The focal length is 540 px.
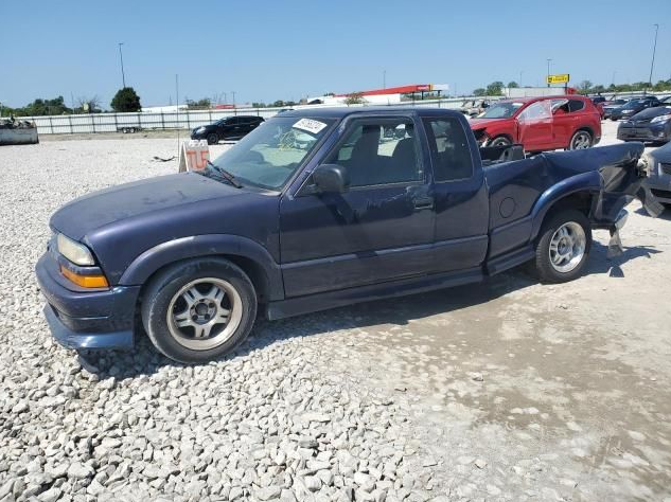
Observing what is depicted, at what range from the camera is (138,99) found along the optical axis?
204 ft

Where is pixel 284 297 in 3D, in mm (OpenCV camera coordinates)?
(-369, 334, 3888)

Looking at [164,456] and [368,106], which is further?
[368,106]

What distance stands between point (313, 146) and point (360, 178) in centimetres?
43

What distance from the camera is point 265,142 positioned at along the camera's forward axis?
4.49 meters

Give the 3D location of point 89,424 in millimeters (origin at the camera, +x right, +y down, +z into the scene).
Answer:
(-1407, 991, 3061)

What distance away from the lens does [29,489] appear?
254cm

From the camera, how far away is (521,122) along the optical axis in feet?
47.6

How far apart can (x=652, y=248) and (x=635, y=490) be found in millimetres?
4897

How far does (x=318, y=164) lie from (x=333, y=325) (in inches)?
53.0

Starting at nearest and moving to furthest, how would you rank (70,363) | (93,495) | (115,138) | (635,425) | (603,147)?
(93,495) < (635,425) < (70,363) < (603,147) < (115,138)

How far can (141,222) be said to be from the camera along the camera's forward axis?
3435mm

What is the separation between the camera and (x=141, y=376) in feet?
11.6

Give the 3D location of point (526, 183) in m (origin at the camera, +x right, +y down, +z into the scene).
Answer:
(1.76, -0.62, 4.95)

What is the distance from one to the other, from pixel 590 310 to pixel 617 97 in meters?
55.9

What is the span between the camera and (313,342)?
409 cm

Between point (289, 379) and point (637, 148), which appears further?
point (637, 148)

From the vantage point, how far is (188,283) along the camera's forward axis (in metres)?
3.54

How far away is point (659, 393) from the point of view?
3442mm

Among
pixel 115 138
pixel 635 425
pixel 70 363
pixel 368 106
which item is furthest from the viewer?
pixel 115 138

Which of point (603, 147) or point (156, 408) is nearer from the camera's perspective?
point (156, 408)

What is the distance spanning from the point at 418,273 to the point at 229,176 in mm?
1709

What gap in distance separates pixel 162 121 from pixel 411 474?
45.9 m
